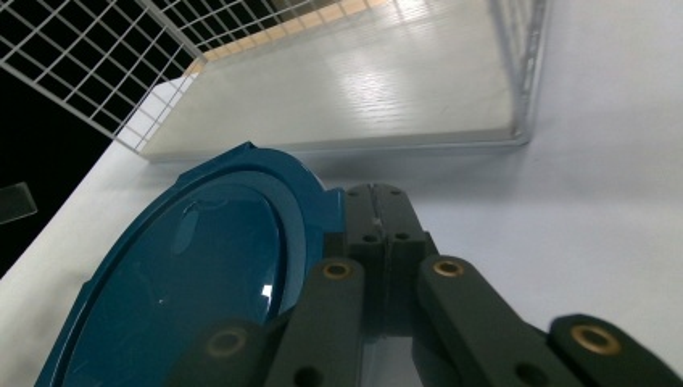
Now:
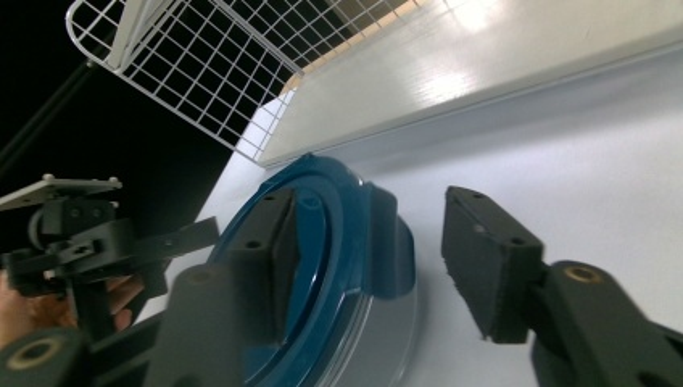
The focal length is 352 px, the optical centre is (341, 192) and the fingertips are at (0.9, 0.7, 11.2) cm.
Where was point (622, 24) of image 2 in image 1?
[469, 111]
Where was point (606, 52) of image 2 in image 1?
[453, 133]
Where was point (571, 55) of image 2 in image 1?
[428, 127]
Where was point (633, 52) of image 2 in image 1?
[473, 139]
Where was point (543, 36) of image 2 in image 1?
[414, 98]
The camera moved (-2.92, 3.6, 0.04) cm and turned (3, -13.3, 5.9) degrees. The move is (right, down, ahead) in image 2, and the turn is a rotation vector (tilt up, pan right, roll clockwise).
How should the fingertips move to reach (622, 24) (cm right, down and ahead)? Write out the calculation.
Same point in image 1: (469, 111)
Lens distortion: small
Without the rotation = (469, 111) rotated by (-3, 13.3, -5.9) degrees = (560, 103)
Shift in y = 103 - 24 = 79 px
Pixels from centre = 103 - 192 = -89 px
Depth = (focal length * move down - pixels from centre * move ahead) / shift = (352 * 3.6 - (-89) * 0.04) / 79 = (1267.2 - (-3.56)) / 79 = 1270.76 / 79 = 16.1 cm
Right of the camera ~ 13.0 cm
Down from the camera ~ -7.8 cm
Offset = (right, down, depth) - fingertips = (13.0, -7.8, 16.1) - (0.9, 0.7, 11.2) = (12.1, -8.5, 4.9) cm
Between the fingers? no
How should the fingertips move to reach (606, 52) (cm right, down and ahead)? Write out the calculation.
Same point in image 1: (453, 133)
Lens distortion: small
Without the rotation = (453, 133) rotated by (-3, 13.3, -5.9) degrees = (544, 130)
Shift in y = 130 - 52 = 78 px
Pixels from centre = 130 - 192 = -62 px
Depth = (focal length * move down - pixels from centre * move ahead) / shift = (352 * 3.6 - (-62) * 0.04) / 78 = (1267.2 - (-2.48)) / 78 = 1269.68 / 78 = 16.3 cm
Right of the camera ~ 12.5 cm
Down from the camera ~ -6.6 cm
Offset = (right, down, depth) - fingertips = (12.5, -6.6, 16.3) - (0.9, 0.7, 11.2) = (11.6, -7.3, 5.1) cm
Between the fingers? no
